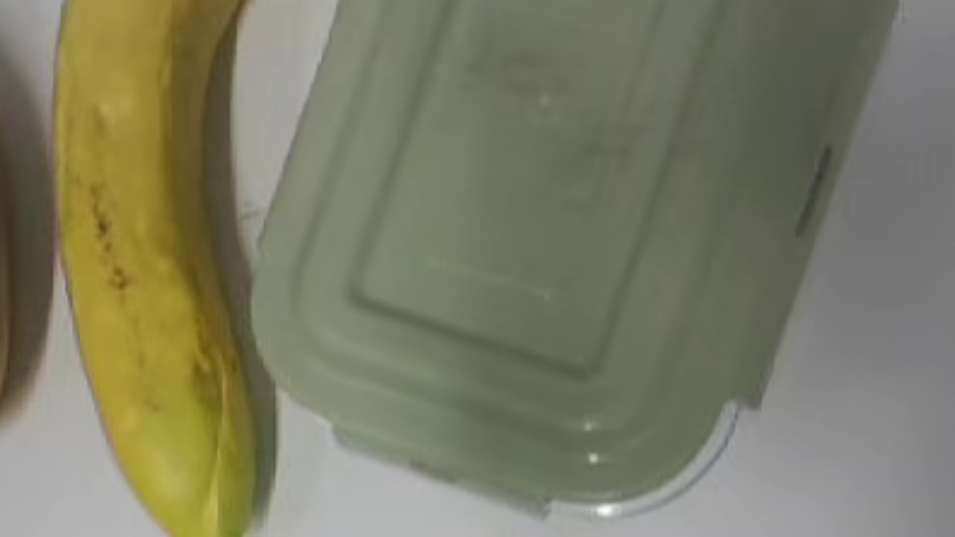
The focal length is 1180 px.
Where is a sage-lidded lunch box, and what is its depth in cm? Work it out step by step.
Location: (586, 187)
Endpoints: (314, 75), (814, 243)
Size in pixels = √((814 - 314)² + (243 - 75)²) = 527 px
Real size ≈ 10.6 cm
Depth = focal length · real size / size in pixels = 1180 · 10.6 / 527 = 23.7 cm
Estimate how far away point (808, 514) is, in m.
0.269
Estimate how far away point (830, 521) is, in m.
0.268
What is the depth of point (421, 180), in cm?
23.6
